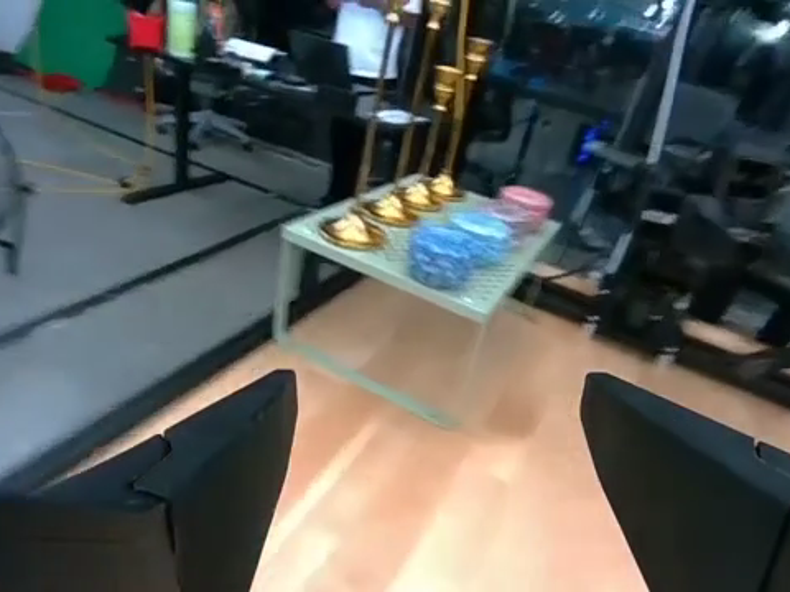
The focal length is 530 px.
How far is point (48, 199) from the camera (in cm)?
255.9
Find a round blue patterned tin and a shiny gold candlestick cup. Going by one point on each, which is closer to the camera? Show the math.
Round blue patterned tin: pixel (440, 254), depth ~ 46.8 cm
Shiny gold candlestick cup: pixel (443, 188), depth ~ 69.5 cm
Comparison: 46.8 < 69.5
Closer: round blue patterned tin
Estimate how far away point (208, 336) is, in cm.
190.6
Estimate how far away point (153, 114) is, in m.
3.552
